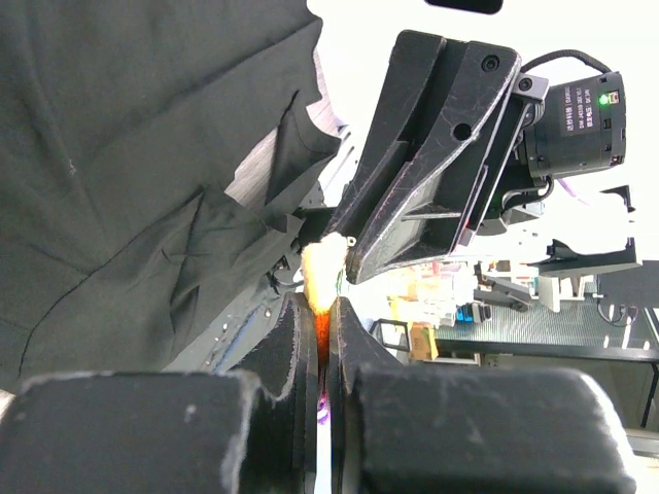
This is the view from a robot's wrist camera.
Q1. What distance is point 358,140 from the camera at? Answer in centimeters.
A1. 81.9 cm

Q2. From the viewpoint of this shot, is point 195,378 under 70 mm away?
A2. Yes

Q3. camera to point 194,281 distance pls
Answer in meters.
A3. 0.348 m

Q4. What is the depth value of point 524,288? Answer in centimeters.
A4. 143.4 cm

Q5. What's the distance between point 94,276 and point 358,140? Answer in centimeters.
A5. 63.4 cm

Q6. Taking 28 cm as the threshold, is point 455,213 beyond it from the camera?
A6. No

